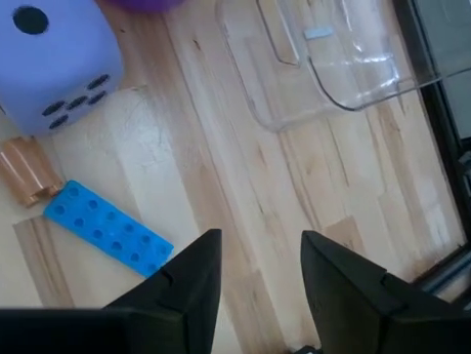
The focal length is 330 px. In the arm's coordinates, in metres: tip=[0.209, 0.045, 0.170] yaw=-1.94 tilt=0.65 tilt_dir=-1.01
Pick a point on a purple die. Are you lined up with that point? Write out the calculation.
Purple die: at (37, 49)
Going straight down, the gripper lands at: (155, 238)
Offset right in the picture ~ -0.084 m
Offset up in the picture ~ 0.104 m
Picture right, in the arm's axes = (cos(yaw), sin(yaw)) = (cos(-1.94), sin(-1.94)) = (-0.361, -0.933)
Picture up, in the arm's axes = (-sin(yaw), cos(yaw)) = (0.933, -0.361)
Move = offset right * picture right + offset up * picture up = -0.084 * (-0.361, -0.933) + 0.104 * (0.933, -0.361) = (0.127, 0.041) m
Target = tip + move = (0.209, 0.045) + (0.127, 0.041) = (0.336, 0.086) m
Length of the move = sqrt(0.127**2 + 0.041**2) = 0.133 m
Lined up (within 0.02 m)? 0.133 >= 0.02, so no
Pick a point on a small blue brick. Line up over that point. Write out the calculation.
Small blue brick: at (78, 209)
Going straight down, the gripper lands at: (155, 238)
Offset right in the picture ~ -0.058 m
Offset up in the picture ~ 0.020 m
Picture right, in the arm's axes = (cos(yaw), sin(yaw)) = (cos(-1.94), sin(-1.94)) = (-0.361, -0.933)
Picture up, in the arm's axes = (-sin(yaw), cos(yaw)) = (0.933, -0.361)
Move = offset right * picture right + offset up * picture up = -0.058 * (-0.361, -0.933) + 0.020 * (0.933, -0.361) = (0.040, 0.047) m
Target = tip + move = (0.209, 0.045) + (0.040, 0.047) = (0.249, 0.092) m
Length of the move = sqrt(0.040**2 + 0.047**2) = 0.062 m
Lined up to begin with (within 0.02 m)? 0.062 >= 0.02, so no
